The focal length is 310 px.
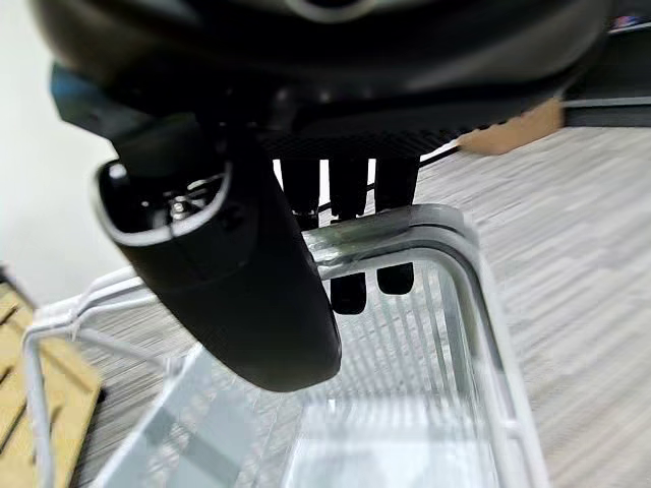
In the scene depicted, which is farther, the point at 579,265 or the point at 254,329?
the point at 579,265

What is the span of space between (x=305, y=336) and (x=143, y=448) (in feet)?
0.794

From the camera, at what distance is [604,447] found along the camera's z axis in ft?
1.870

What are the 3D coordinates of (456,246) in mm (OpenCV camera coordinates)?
(50, -3, 115)

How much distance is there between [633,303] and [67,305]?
117.9 cm

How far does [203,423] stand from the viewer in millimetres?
283

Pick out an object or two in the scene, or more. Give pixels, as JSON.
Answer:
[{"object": "basket handle", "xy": [392, 231]}]

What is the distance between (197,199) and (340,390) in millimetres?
364

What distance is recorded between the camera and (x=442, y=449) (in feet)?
1.086

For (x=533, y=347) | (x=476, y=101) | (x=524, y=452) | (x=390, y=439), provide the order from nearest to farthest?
(x=476, y=101)
(x=524, y=452)
(x=390, y=439)
(x=533, y=347)

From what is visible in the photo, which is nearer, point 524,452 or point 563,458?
point 524,452

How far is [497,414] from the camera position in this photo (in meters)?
0.122

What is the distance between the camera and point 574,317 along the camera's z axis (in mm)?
849

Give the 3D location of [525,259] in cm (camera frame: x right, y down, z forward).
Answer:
(74.5, 2.3, 113.9)

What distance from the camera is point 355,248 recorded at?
0.383ft

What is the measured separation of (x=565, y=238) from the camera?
1.167 metres

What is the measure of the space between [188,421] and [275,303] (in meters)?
0.265

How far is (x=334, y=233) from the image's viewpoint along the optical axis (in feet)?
0.388
